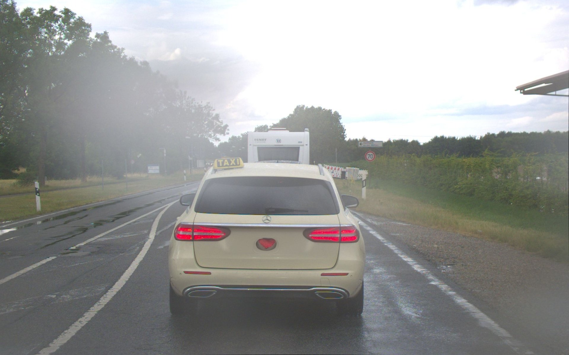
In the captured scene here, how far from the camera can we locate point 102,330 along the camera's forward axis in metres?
9.07

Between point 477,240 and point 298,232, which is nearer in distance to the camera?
point 298,232

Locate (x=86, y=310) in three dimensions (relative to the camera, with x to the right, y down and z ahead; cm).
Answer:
(-196, 135, 1010)

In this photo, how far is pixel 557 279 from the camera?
543 inches

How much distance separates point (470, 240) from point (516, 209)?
11938 mm

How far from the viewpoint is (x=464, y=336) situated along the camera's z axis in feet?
28.4

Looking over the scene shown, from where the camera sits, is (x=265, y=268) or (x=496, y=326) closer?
(x=265, y=268)

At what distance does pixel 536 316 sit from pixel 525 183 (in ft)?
76.1

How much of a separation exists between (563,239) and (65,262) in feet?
32.9

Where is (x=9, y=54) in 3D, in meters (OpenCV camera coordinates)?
(-15.81, -6.88, 58.64)

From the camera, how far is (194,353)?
8168 millimetres

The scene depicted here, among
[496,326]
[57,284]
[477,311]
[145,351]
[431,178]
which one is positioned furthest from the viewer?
[431,178]

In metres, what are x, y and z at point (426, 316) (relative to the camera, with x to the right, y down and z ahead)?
(1.40, 1.38, 9.88)

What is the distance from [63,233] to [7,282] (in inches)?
346

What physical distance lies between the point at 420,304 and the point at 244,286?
8.47 ft

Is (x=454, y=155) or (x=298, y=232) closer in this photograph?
(x=298, y=232)

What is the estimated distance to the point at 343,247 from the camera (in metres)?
8.66

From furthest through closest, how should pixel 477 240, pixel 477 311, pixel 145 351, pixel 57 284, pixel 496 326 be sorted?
pixel 477 240
pixel 57 284
pixel 477 311
pixel 496 326
pixel 145 351

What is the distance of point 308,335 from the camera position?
8621 mm

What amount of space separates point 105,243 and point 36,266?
148 inches

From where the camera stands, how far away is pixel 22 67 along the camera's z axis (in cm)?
5877

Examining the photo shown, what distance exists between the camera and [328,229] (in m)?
8.69

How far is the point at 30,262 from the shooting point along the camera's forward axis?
15325 mm
